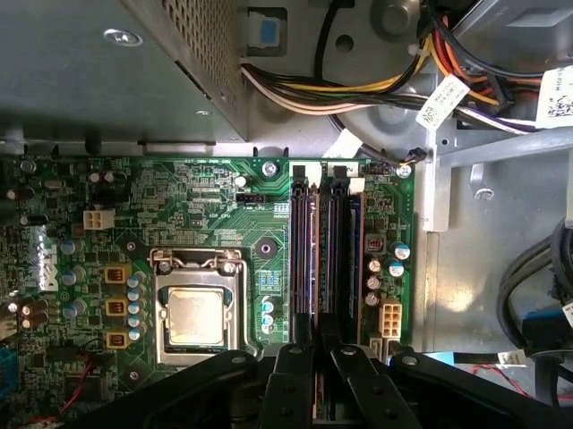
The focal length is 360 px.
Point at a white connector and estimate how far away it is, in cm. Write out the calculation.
Pixel: (391, 319)
Edges: (390, 298), (390, 339)
Span in pixels = 339 - 298 = 41 px
Actual span: about 2.1 cm
Distance from the camera = focal length * actual span / span in pixels = 360 * 2.1 / 41 = 18.4 cm
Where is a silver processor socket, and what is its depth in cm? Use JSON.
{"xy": [198, 312], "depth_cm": 19.4}
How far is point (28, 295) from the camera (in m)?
0.199
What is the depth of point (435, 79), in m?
0.191
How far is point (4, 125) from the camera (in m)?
0.155
